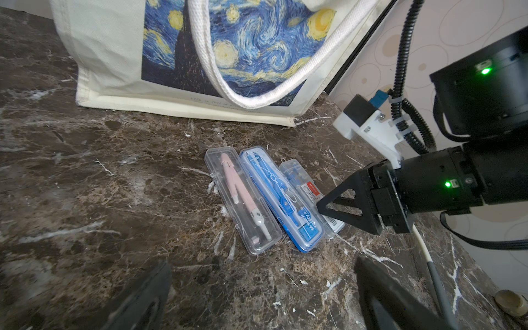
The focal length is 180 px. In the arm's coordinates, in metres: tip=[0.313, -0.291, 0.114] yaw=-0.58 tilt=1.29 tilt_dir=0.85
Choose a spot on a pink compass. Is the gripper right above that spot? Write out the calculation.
Pink compass: pixel (245, 198)
Spot straight below the gripper: (209, 307)
Error right in the image ≈ 0.020 m
Error up in the image ≈ 0.103 m
Image right, in the arm's axes = (cos(yaw), sin(yaw)) = (cos(-0.58), sin(-0.58)) = (0.836, -0.548)
Image up, in the arm's axes = (-sin(yaw), cos(yaw)) = (0.548, 0.836)
Move = error right × image right + error up × image up = 0.020 × (0.836, -0.548) + 0.103 × (0.548, 0.836) = (0.073, 0.075) m
New position = tip + move = (0.313, -0.291) + (0.073, 0.075) = (0.386, -0.216) m
Distance to move = √(0.073² + 0.075²) = 0.105 m
Lined up (within 0.02 m)? 0.105 ≥ 0.02, so no
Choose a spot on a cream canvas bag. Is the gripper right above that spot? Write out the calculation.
Cream canvas bag: pixel (111, 57)
Spot straight below the gripper: (209, 307)
Error right in the image ≈ -0.158 m
Error up in the image ≈ 0.173 m
Image right, in the arm's axes = (cos(yaw), sin(yaw)) = (cos(-0.58), sin(-0.58)) = (0.836, -0.548)
Image up, in the arm's axes = (-sin(yaw), cos(yaw)) = (0.548, 0.836)
Move = error right × image right + error up × image up = -0.158 × (0.836, -0.548) + 0.173 × (0.548, 0.836) = (-0.037, 0.231) m
New position = tip + move = (0.313, -0.291) + (-0.037, 0.231) = (0.276, -0.060) m
Distance to move = √((-0.037)² + 0.231²) = 0.234 m
Lined up (within 0.02 m)? 0.234 ≥ 0.02, so no
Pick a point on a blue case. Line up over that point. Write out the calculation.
Blue case: pixel (281, 197)
Spot straight below the gripper: (209, 307)
Error right in the image ≈ 0.070 m
Error up in the image ≈ 0.118 m
Image right, in the arm's axes = (cos(yaw), sin(yaw)) = (cos(-0.58), sin(-0.58)) = (0.836, -0.548)
Image up, in the arm's axes = (-sin(yaw), cos(yaw)) = (0.548, 0.836)
Move = error right × image right + error up × image up = 0.070 × (0.836, -0.548) + 0.118 × (0.548, 0.836) = (0.123, 0.060) m
New position = tip + move = (0.313, -0.291) + (0.123, 0.060) = (0.436, -0.231) m
Distance to move = √(0.123² + 0.060²) = 0.137 m
Lined up already (within 0.02 m)? 0.137 ≥ 0.02, so no
